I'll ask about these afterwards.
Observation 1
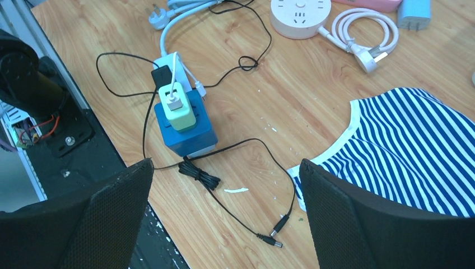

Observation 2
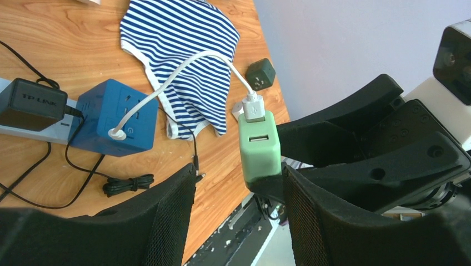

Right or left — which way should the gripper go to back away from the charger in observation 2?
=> Right.
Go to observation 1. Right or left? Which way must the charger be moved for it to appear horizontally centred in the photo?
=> Left.
